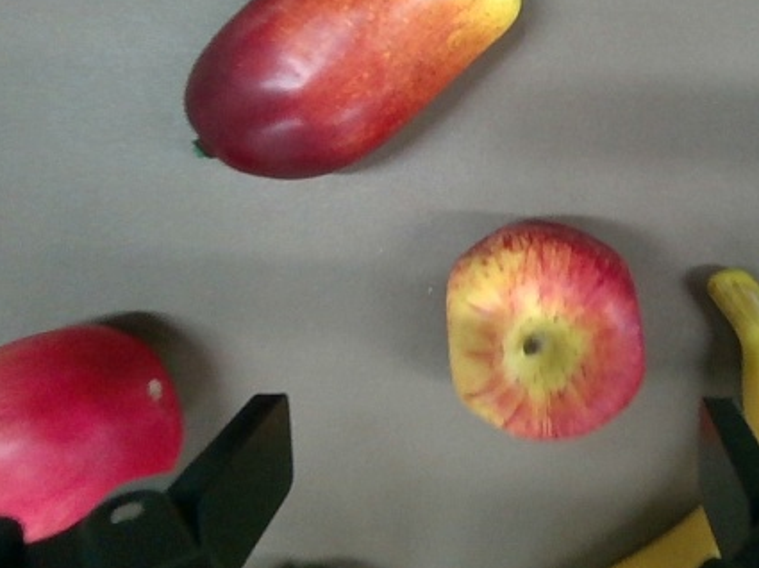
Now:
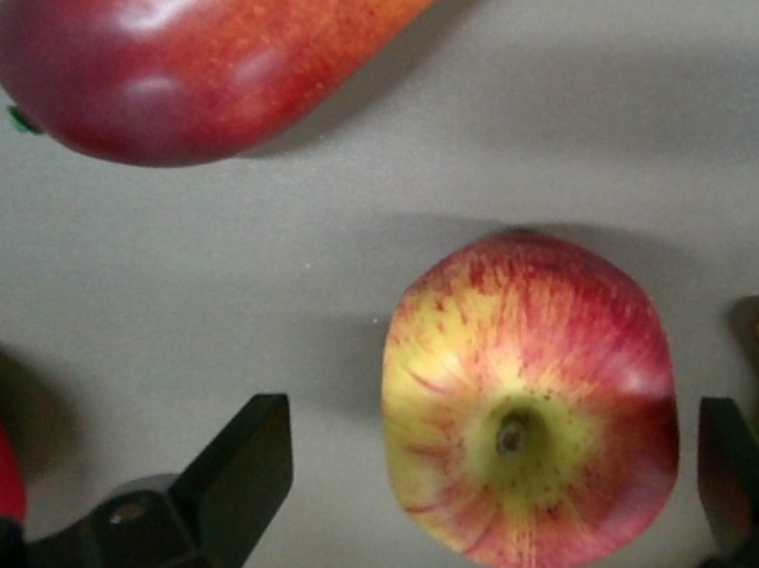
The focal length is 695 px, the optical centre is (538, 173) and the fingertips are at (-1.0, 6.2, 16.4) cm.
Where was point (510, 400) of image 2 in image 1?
[531, 320]
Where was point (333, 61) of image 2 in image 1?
[409, 105]
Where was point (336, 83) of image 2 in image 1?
[410, 119]
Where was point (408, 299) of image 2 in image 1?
[461, 262]
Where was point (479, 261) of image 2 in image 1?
[508, 234]
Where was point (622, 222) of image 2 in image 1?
[607, 213]
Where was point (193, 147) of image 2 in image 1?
[317, 164]
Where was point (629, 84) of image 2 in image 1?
[609, 114]
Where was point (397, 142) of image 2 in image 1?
[444, 159]
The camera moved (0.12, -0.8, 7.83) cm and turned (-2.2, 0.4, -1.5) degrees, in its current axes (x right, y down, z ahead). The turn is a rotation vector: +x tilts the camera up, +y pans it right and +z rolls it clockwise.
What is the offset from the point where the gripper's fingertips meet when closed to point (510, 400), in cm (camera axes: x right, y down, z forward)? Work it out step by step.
In image 1: (531, 320)
Lens distortion: small
With the camera's turn undone = (531, 320) rotated by (2.2, -0.4, 1.5) degrees = (523, 292)
Parallax in y = 292 - 400 = -108 px
Pixels from centre = 292 - 173 = 119 px
Depth = (focal length × move down - pixels from centre × move ahead) / parallax = (695 × (-0.8) - 119 × 7.83) / (-108) = (-556 - 931.77) / (-108) = -1487.77 / (-108) = 13.8 cm
Right of the camera = (x - centre x) × depth / focal length = (510 - 538) × 13.8 / 695 = -0.6 cm
Down from the camera = (y - centre y) × depth / focal length = (400 - 173) × 13.8 / 695 = 4.5 cm
From the fingertips = (right, down, depth) - fingertips = (-0.6, 4.5, 13.8) - (-1.0, 6.2, 16.4) = (0.4, -1.7, -2.6) cm
Is that point where the fingertips would close? no
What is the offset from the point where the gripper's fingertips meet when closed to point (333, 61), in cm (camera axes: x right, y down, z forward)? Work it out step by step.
In image 1: (409, 105)
Lens distortion: small
With the camera's turn undone = (409, 105) rotated by (2.2, -0.4, 1.5) degrees = (406, 74)
Parallax in x = 406 - 333 = 73 px
Pixels from centre = 406 - 538 = -132 px
Depth = (focal length × move right - pixels from centre × move ahead) / parallax = (695 × 0.12 - (-132) × 7.83) / 73 = (83.4 - (-1033.56)) / 73 = 1116.96 / 73 = 15.3 cm
Right of the camera = (x - centre x) × depth / focal length = (333 - 538) × 15.3 / 695 = -4.5 cm
Down from the camera = (y - centre y) × depth / focal length = (61 - 173) × 15.3 / 695 = -2.5 cm
From the fingertips = (right, down, depth) - fingertips = (-4.5, -2.5, 15.3) - (-1.0, 6.2, 16.4) = (-3.5, -8.7, -1.1) cm
Is that point where the fingertips would close? no
